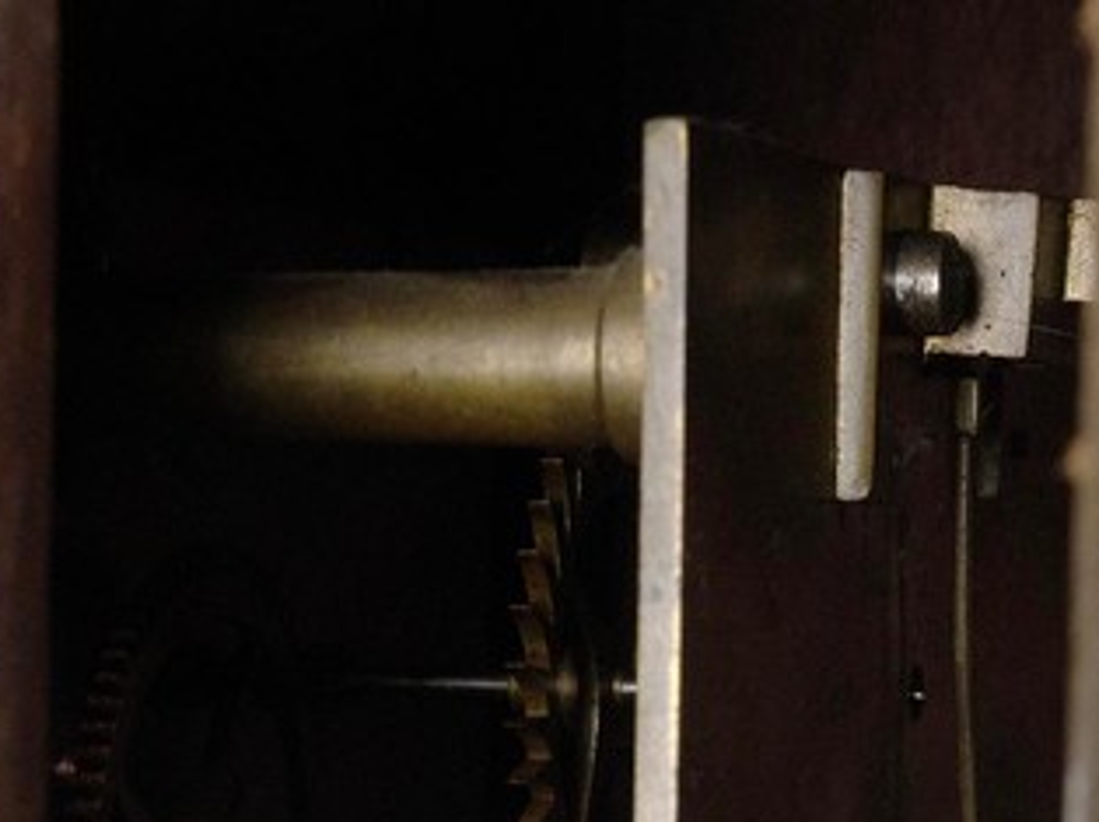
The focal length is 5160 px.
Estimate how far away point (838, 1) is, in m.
0.55
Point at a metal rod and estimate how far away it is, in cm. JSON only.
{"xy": [421, 355], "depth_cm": 44.2}
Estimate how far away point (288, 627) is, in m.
0.51
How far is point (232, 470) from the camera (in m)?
0.50
